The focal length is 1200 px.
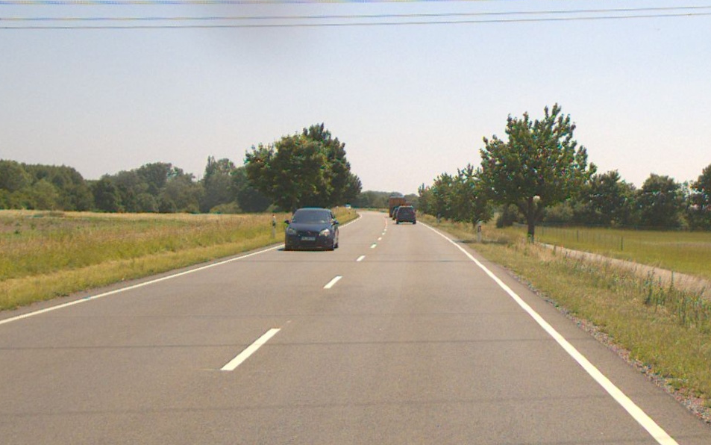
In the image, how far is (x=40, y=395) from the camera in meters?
10.1

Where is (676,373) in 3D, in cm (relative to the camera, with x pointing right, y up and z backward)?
(310, -140, -1144)

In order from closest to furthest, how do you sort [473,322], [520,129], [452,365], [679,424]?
[679,424] → [452,365] → [473,322] → [520,129]

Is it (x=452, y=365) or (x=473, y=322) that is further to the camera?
(x=473, y=322)

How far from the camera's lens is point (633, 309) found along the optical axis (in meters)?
19.0

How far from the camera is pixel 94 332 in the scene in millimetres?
14933

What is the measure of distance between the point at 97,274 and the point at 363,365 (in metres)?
15.1

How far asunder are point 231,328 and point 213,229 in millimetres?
34398

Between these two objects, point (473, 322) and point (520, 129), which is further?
point (520, 129)

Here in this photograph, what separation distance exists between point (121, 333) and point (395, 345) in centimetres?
353

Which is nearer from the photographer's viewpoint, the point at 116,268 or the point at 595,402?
the point at 595,402

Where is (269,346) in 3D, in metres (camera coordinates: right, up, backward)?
(-0.95, -1.32, -13.63)

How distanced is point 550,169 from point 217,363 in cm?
4583

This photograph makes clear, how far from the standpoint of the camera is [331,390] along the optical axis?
34.2 ft

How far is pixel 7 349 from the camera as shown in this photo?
13.3 m

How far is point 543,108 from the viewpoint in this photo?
58.2 metres

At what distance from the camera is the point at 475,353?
507 inches

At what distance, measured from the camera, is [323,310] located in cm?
1840

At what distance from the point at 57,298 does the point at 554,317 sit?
28.1 ft

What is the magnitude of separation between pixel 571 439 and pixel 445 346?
5.59 metres

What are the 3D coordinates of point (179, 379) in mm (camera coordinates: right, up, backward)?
(-1563, -1337, -10974)

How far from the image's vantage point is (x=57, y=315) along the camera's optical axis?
17243 mm

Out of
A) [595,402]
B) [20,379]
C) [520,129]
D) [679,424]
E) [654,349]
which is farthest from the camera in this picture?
[520,129]
